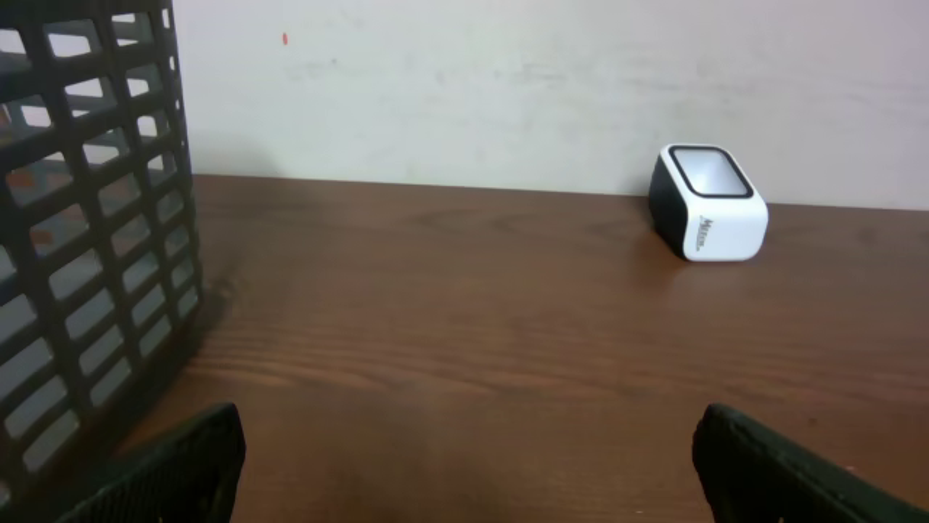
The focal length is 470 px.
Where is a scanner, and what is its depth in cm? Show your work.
Pixel: (709, 202)
Opposite edges: (649, 202), (765, 202)
Size in pixels = 765 - 649 = 116 px
True size ≈ 11.6 cm
Depth = focal length * true size / size in pixels = 470 * 11.6 / 116 = 47.0 cm
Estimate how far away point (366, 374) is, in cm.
32.7
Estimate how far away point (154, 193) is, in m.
0.248
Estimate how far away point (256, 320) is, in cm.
36.8
